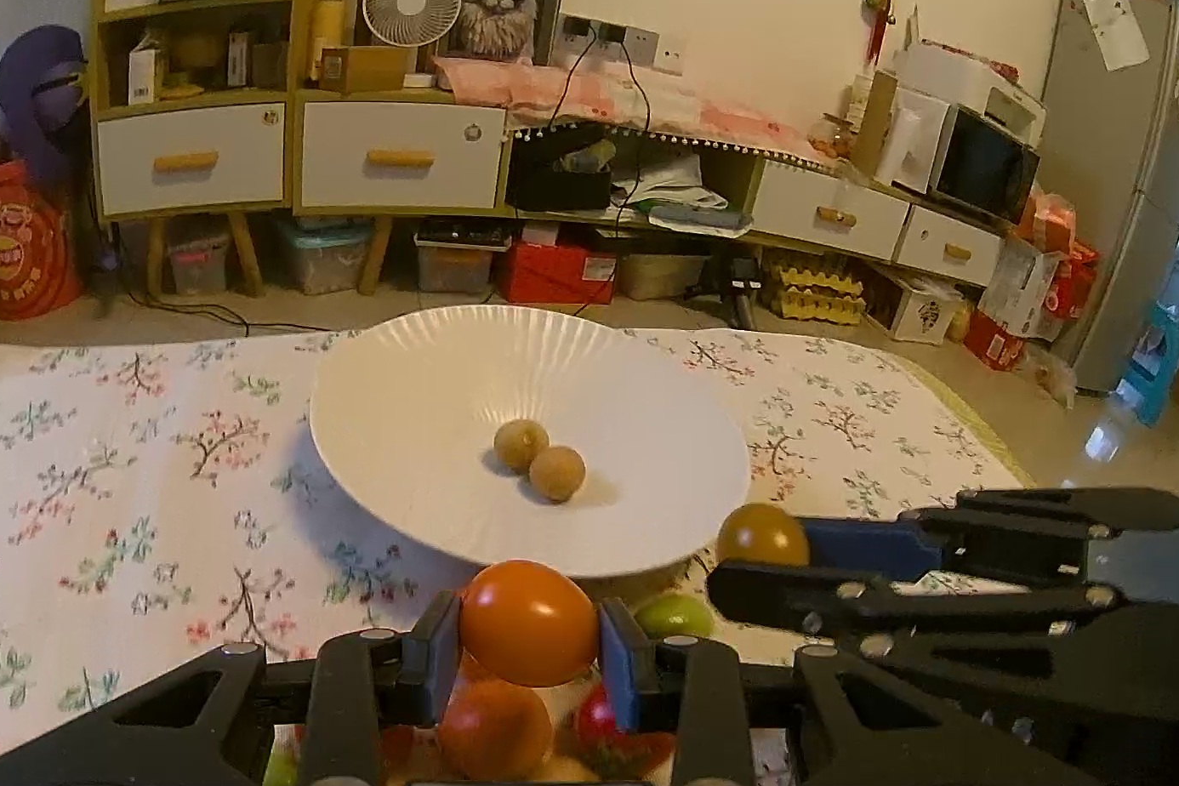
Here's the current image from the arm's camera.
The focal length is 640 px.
The orange tomato at (530, 624) is the target; the vertical direction the white plate at (412, 401) needs to travel in the image is down.
To place the orange tomato at (530, 624) at the floral cloth at (86, 521), the robot would have to move it horizontally to the left in the image.
Toward the brown round fruit at (558, 470), the white plate at (412, 401) needs a camera-frame move of 7.4 cm to the right, 3.5 cm down and 3.0 cm back.
toward the white plate at (412, 401), the camera-relative depth direction for the orange tomato at (530, 624): farther
